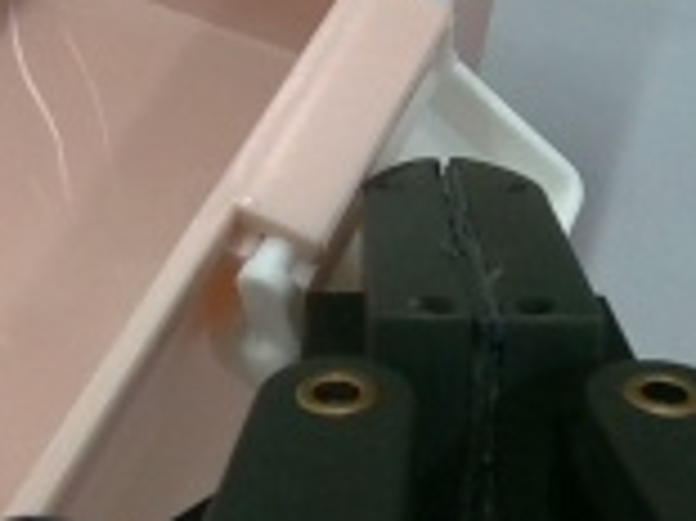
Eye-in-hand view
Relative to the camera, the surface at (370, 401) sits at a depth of 7 cm.
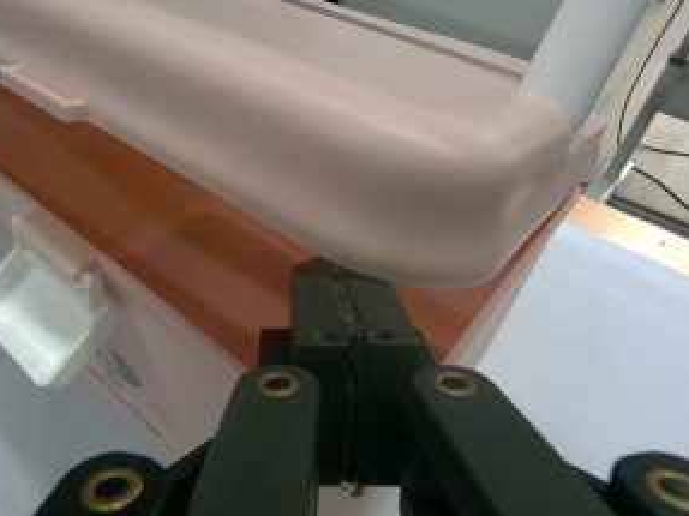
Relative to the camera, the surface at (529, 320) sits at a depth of 32 cm.
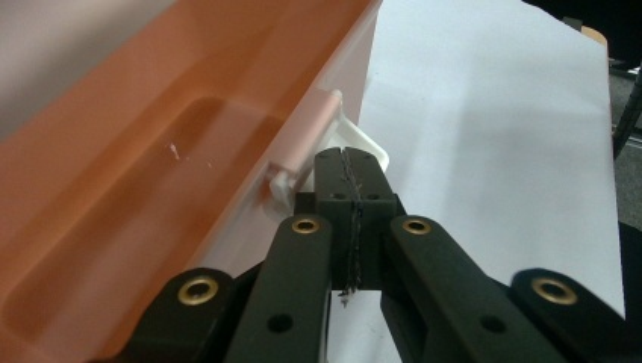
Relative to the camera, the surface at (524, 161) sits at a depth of 25 cm.
